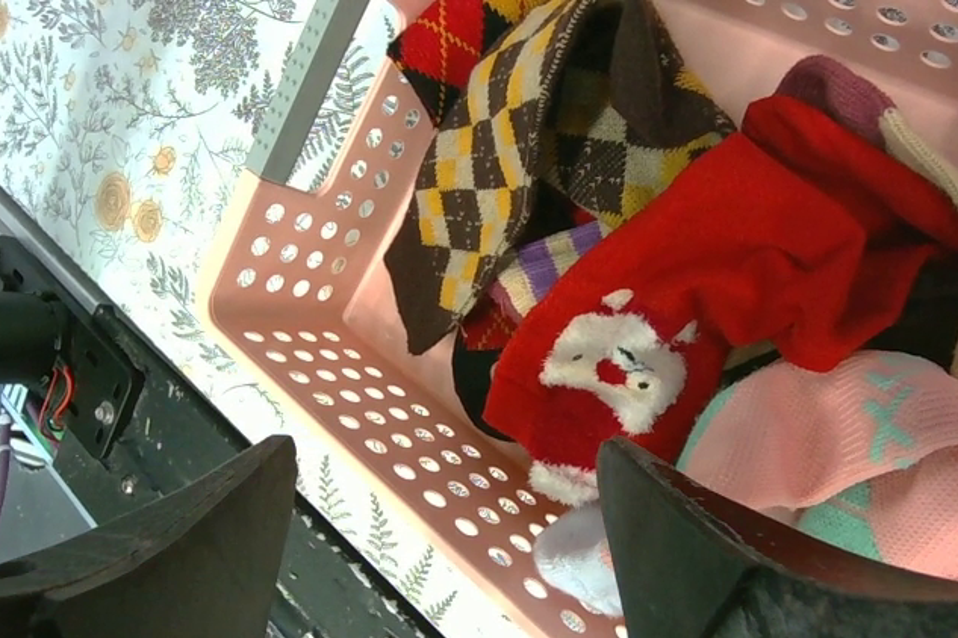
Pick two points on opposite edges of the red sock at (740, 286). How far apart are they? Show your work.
Real size ≈ 13.6 cm
Endpoints: (531, 475), (886, 156)
Apparent size = √((886 − 531)² + (475 − 156)²) = 477 px
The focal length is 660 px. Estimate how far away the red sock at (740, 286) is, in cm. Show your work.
Distance from the camera = focal length × real size ÷ apparent size = 660 × 13.6 ÷ 477 = 18.8 cm
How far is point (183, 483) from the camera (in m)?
0.39
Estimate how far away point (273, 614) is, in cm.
35.6
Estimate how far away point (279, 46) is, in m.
0.36
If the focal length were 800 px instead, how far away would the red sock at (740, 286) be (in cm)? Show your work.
Distance from the camera = focal length × real size ÷ apparent size = 800 × 13.6 ÷ 477 = 22.8 cm
